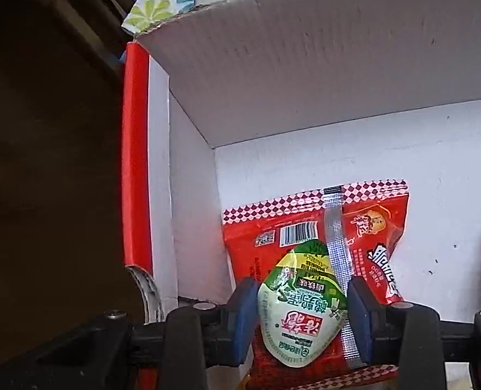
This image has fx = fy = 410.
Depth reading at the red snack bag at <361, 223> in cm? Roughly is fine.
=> 18
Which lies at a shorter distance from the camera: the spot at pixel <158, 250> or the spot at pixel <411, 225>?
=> spot at pixel <158, 250>
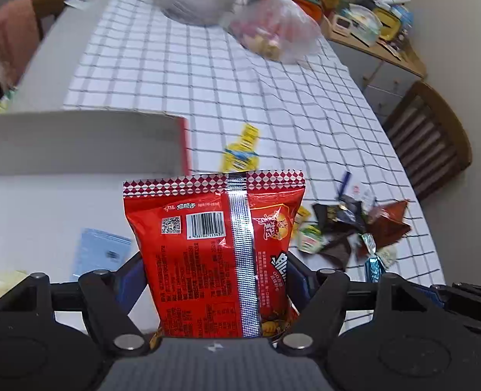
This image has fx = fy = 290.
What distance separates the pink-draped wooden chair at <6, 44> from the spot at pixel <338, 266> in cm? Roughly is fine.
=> 89
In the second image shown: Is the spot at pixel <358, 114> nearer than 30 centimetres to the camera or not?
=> Nope.
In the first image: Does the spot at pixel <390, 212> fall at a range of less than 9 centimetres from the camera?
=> Nope.
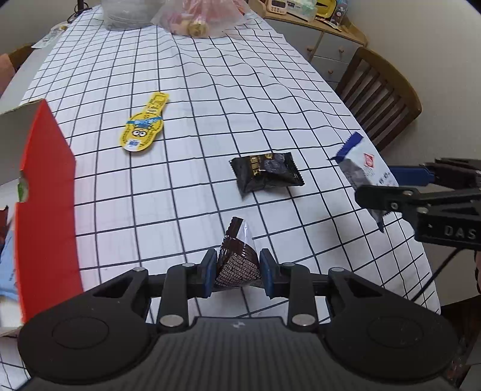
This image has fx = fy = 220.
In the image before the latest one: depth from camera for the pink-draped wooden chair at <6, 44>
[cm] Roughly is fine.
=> 47
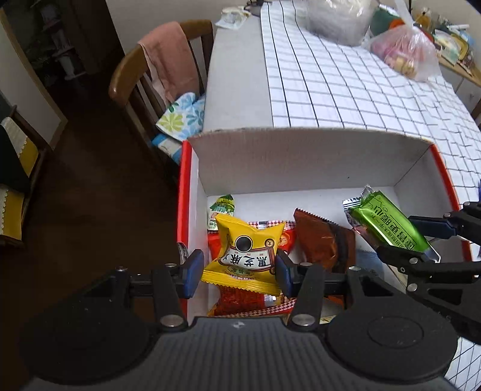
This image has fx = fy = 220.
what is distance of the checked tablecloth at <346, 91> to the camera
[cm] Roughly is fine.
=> 37
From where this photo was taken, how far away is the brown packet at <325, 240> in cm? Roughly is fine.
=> 19
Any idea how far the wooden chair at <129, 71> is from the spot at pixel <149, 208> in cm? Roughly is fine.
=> 74
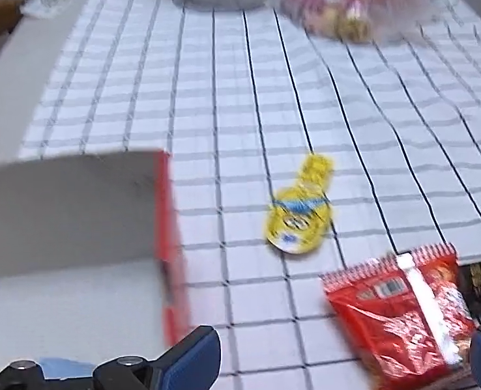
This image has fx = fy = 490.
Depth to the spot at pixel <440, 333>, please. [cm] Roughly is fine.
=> 28
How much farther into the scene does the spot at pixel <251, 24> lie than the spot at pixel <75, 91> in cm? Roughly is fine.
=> 11
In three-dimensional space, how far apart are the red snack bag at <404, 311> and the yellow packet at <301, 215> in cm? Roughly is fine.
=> 13
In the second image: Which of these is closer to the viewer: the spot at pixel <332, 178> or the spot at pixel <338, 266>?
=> spot at pixel <338, 266>
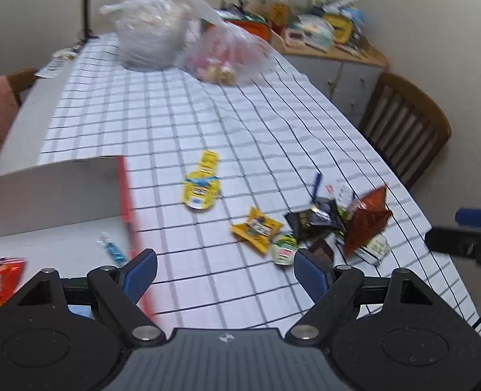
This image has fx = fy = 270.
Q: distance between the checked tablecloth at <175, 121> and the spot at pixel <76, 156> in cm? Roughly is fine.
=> 20
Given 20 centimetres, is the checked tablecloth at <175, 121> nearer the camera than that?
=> Nope.
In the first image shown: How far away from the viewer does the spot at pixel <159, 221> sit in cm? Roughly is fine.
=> 14
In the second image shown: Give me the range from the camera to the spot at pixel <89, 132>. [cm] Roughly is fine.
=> 28
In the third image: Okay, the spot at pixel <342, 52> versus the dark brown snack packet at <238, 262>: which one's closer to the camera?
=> dark brown snack packet at <238, 262>
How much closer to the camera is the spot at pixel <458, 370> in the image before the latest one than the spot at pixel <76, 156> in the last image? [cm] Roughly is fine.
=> 13
